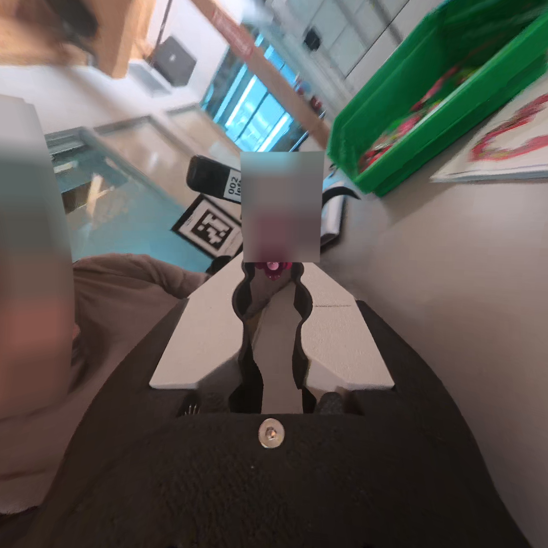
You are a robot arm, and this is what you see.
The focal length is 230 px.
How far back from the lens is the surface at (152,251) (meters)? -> 2.463
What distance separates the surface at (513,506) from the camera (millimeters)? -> 91
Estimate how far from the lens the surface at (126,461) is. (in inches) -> 1.8
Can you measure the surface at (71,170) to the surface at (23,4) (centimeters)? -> 142.6
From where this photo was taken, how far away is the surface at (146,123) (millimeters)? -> 2841
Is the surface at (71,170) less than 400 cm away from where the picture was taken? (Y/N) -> Y
